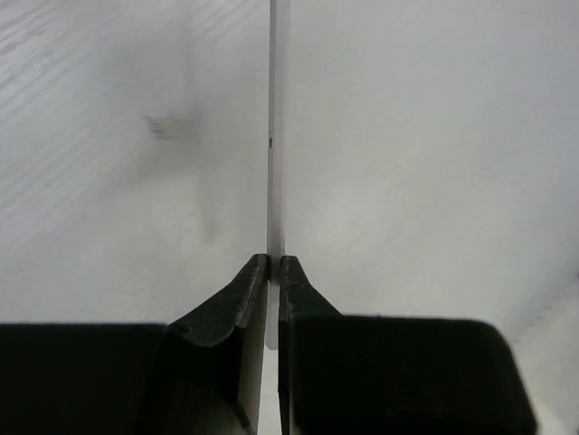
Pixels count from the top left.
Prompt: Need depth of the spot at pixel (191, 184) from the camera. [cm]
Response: The camera is separated from the spot at pixel (191, 184) by 18.0 centimeters.

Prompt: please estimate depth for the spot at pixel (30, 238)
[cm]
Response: Measured from the camera, the spot at pixel (30, 238) is 15.7 centimeters away.

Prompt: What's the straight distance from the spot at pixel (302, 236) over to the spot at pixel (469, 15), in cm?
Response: The 3D distance between the spot at pixel (302, 236) and the spot at pixel (469, 15) comes to 17.1 centimeters.

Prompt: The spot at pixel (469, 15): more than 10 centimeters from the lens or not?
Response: yes

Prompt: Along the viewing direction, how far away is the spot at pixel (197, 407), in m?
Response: Measured from the camera, the spot at pixel (197, 407) is 0.058 meters away.

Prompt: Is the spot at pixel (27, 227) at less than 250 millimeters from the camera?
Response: yes

